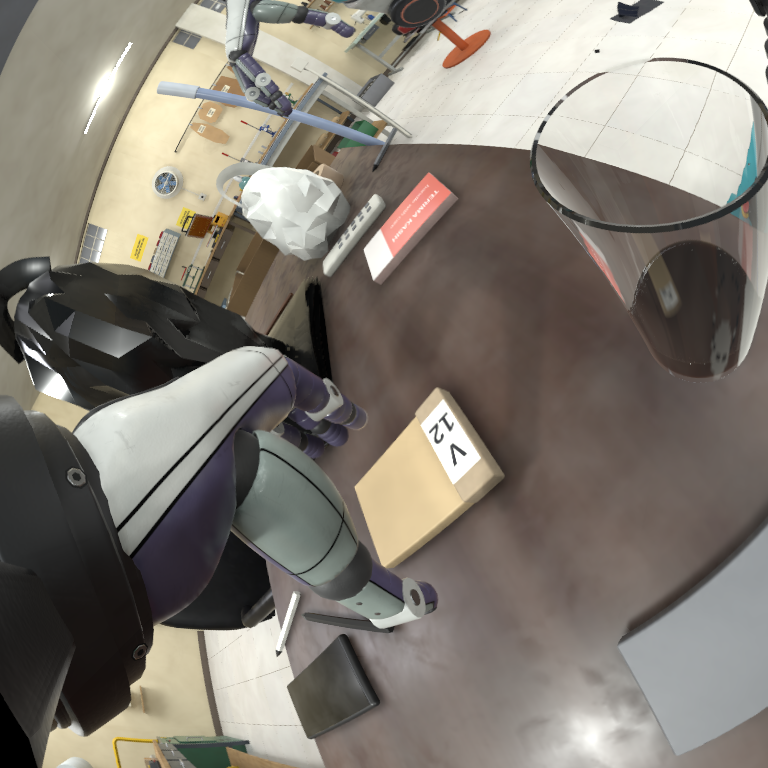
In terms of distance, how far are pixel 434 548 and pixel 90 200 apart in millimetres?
5952

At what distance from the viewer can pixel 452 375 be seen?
0.781 ft

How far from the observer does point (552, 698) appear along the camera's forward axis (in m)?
0.109

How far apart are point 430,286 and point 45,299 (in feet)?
1.230

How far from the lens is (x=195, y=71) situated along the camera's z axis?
2767mm

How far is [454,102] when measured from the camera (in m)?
1.871

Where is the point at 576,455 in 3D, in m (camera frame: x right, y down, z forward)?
(0.097, 0.036, 0.153)

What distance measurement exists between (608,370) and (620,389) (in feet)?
0.041

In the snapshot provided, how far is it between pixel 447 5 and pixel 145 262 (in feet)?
16.842

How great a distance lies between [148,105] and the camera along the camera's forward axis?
9.229 ft

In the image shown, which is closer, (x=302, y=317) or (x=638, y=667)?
(x=638, y=667)

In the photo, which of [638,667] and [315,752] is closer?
[638,667]

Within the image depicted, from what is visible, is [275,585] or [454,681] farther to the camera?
[275,585]

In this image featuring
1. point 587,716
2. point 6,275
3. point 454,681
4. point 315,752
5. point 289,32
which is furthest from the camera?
point 289,32

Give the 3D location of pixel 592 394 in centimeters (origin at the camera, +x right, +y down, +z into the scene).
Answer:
(10.6, 0.5, 15.5)

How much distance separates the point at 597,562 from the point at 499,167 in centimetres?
30.4

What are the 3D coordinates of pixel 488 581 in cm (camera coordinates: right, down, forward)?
(5.9, 11.1, 16.7)

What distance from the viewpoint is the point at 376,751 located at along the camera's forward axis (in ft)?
0.543

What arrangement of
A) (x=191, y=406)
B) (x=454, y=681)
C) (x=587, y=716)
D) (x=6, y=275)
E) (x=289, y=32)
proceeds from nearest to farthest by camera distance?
1. (x=191, y=406)
2. (x=587, y=716)
3. (x=454, y=681)
4. (x=6, y=275)
5. (x=289, y=32)

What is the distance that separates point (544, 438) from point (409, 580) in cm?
10.4

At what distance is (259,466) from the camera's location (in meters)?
0.076

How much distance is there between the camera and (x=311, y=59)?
3131 millimetres

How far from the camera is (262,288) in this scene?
0.836 m
